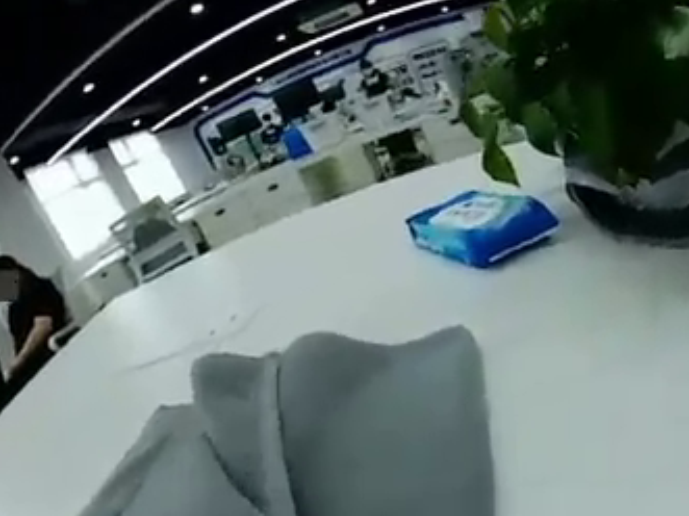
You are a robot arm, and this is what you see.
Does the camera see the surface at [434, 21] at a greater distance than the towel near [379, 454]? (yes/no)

yes

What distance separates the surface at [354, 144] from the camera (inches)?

115.4 in

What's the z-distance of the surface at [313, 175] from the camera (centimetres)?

287.6 cm

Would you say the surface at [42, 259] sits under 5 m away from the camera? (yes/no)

yes

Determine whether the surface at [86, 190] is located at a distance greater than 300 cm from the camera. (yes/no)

yes

